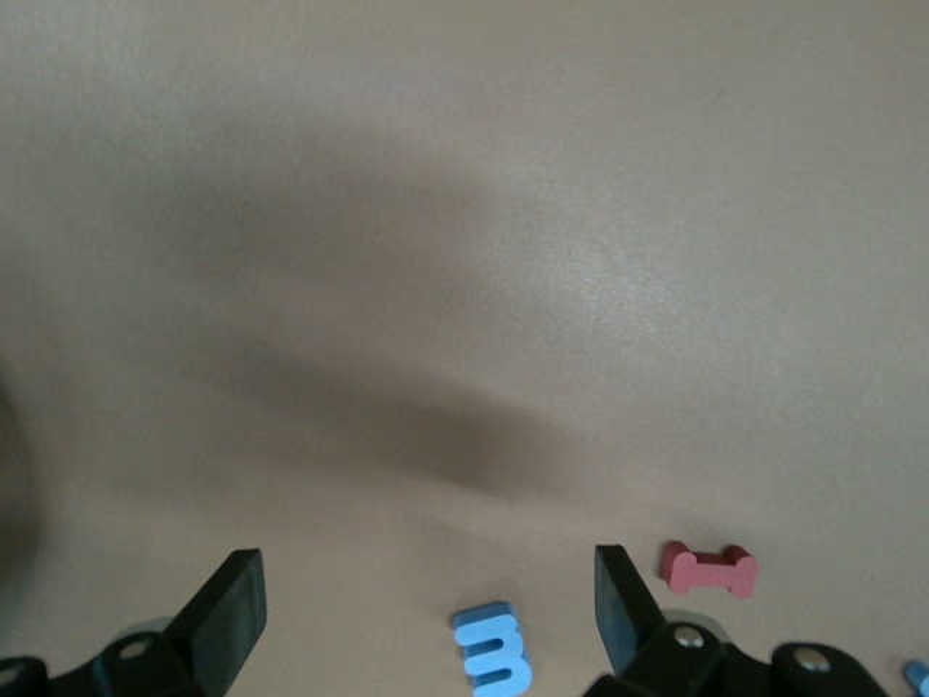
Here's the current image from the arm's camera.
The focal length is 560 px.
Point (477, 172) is 0.0cm above the tabletop.
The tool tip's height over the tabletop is 4.1cm.
